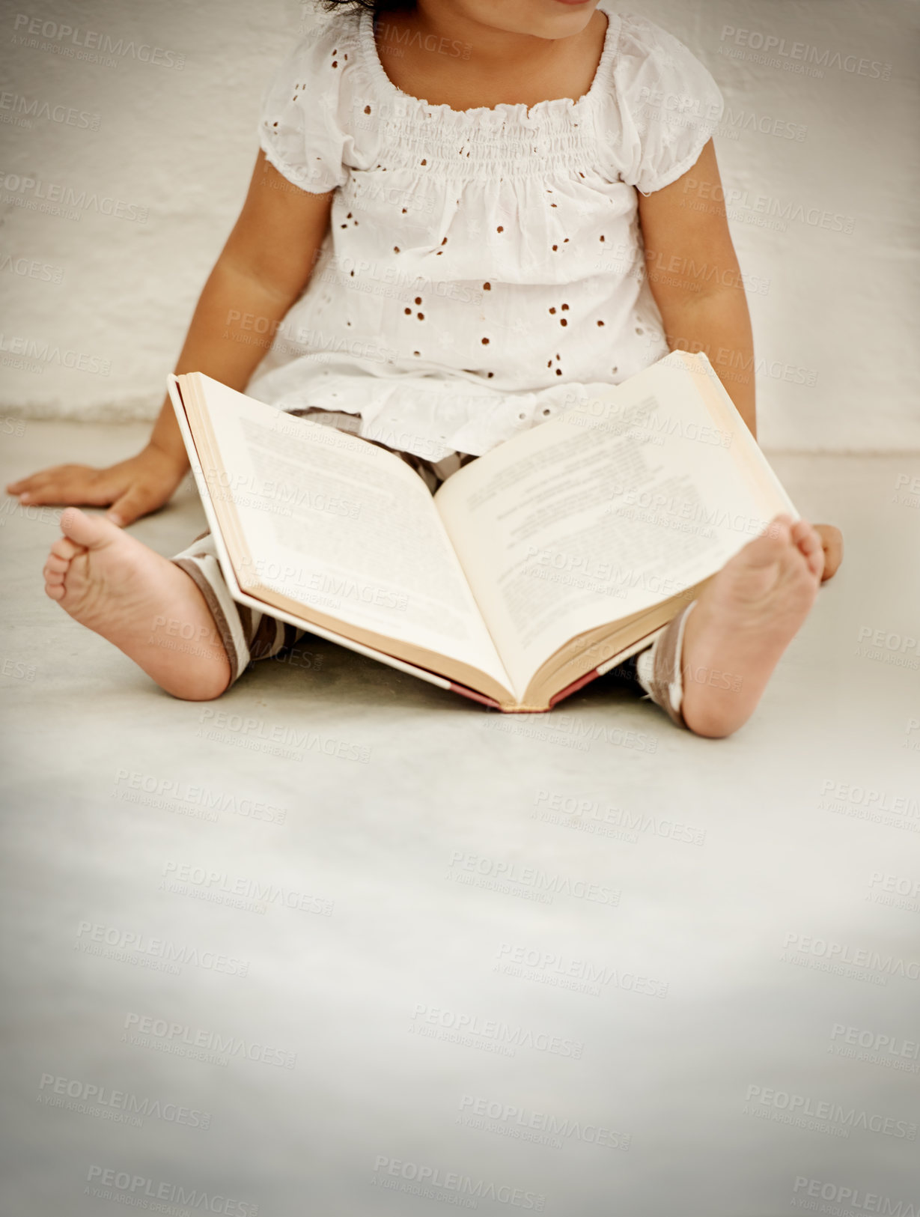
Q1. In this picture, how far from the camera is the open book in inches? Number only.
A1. 35.0

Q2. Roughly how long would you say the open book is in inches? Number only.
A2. 11.3

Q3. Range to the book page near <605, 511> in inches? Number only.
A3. 33.9

